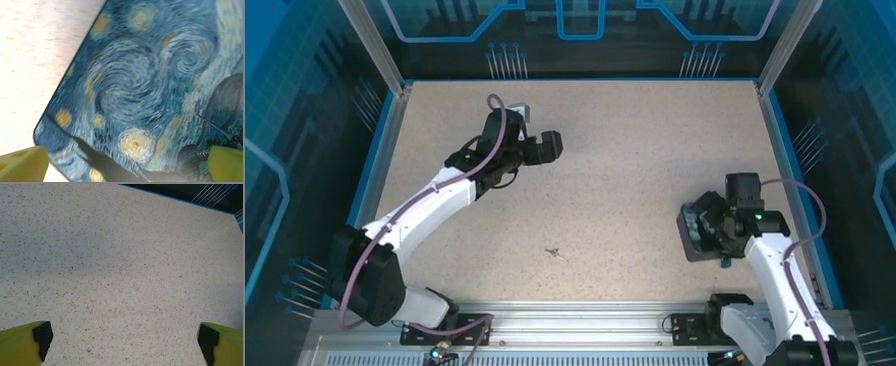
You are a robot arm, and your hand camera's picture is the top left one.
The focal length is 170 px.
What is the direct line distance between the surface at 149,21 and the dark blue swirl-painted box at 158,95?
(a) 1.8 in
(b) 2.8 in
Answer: (a) 1.8 in
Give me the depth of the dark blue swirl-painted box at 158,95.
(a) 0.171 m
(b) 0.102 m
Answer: (b) 0.102 m
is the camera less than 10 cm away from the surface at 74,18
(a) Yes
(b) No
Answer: (b) No
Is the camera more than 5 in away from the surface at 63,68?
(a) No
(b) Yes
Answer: (b) Yes
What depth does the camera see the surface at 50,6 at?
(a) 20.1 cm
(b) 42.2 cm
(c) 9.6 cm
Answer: (a) 20.1 cm
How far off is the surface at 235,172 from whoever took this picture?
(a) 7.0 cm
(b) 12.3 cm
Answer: (a) 7.0 cm
